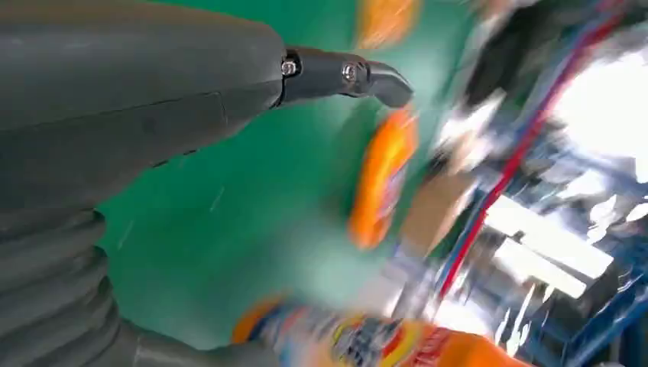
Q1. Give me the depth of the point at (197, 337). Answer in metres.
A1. 0.472 m

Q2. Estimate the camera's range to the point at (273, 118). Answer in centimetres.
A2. 37.7 cm

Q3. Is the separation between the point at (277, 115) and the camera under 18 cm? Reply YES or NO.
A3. NO

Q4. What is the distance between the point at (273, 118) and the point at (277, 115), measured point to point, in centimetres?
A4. 0.5 cm

